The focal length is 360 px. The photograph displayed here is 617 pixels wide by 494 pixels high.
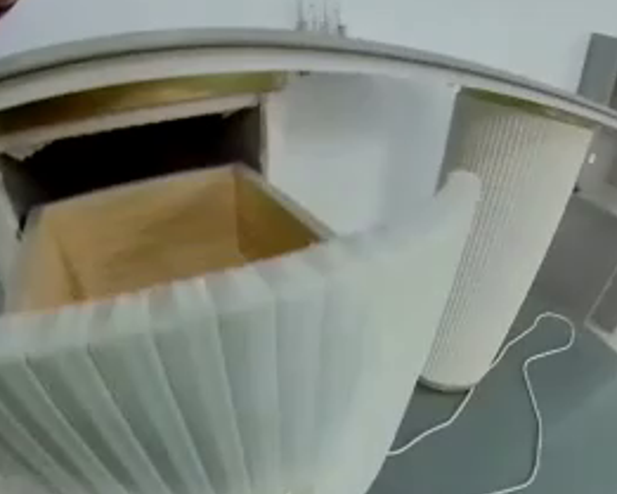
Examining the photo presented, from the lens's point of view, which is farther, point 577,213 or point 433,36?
point 577,213

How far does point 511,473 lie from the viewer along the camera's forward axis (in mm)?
627

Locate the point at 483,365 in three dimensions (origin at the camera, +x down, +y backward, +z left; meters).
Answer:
(0.285, -0.812, -0.448)

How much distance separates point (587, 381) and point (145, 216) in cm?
123.8

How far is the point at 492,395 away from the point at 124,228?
3.065 ft

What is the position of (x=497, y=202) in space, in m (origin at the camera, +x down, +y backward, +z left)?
(-0.095, -0.630, -0.348)

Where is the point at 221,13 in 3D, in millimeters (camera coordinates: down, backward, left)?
(-464, -664, 167)

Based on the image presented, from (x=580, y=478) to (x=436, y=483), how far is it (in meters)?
0.389

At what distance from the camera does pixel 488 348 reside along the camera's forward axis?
2.561ft

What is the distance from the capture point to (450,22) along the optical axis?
33.35 inches

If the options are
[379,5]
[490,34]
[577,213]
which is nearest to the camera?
[379,5]

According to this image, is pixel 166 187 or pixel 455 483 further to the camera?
pixel 455 483

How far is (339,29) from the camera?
751mm

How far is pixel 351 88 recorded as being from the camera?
811 mm

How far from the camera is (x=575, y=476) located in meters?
0.609

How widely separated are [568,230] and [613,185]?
53.0 cm

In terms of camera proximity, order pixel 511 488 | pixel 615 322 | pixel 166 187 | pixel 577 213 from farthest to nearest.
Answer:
pixel 615 322 → pixel 577 213 → pixel 511 488 → pixel 166 187

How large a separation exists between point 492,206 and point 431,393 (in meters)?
0.495

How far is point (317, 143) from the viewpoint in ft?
2.768

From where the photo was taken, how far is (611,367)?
0.936 metres

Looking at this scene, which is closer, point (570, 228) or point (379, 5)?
point (379, 5)

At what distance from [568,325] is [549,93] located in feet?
3.529

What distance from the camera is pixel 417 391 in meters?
0.839
